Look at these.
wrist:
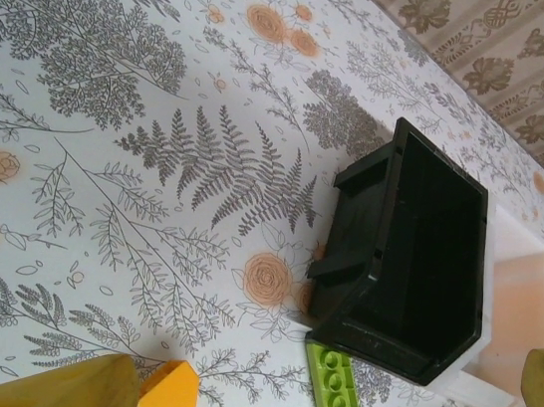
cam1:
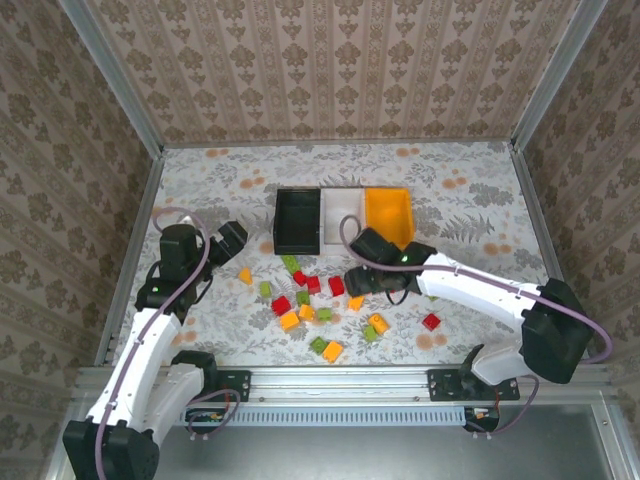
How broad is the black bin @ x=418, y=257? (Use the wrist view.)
approximately 132 mm
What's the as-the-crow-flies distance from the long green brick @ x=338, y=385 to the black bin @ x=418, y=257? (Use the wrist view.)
approximately 152 mm
